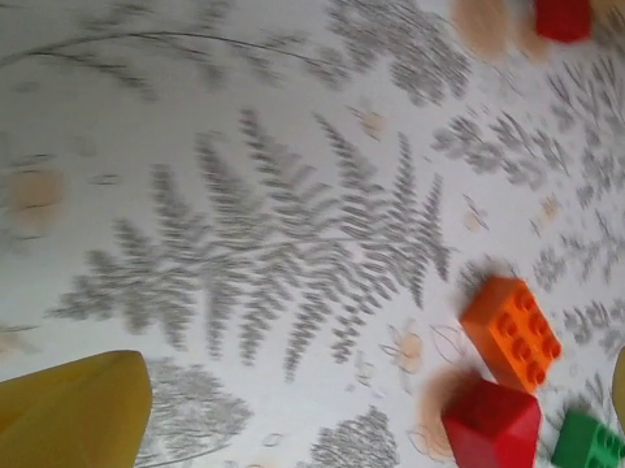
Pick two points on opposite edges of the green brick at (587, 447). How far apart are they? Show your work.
True span ≈ 3.5 cm
Edges: (560, 432), (619, 466)
Span in pixels = √((619 − 560)² + (466 − 432)²) = 68 px
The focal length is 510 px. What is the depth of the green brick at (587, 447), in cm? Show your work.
Depth = focal length × true span / span in pixels = 510 × 3.5 / 68 = 26.2 cm
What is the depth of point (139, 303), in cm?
16.1
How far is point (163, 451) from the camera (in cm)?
16.3
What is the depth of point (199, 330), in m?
0.171
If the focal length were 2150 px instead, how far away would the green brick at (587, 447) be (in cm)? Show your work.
Depth = focal length × true span / span in pixels = 2150 × 3.5 / 68 = 110.7 cm
